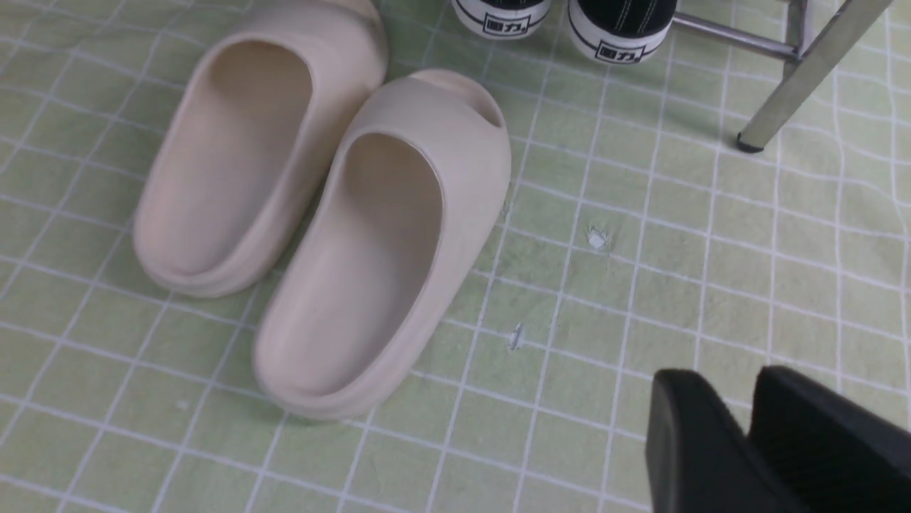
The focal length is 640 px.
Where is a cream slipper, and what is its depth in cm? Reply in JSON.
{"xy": [418, 175], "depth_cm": 45.2}
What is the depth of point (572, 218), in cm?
47.4
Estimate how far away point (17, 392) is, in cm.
38.6
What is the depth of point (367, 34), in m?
0.470
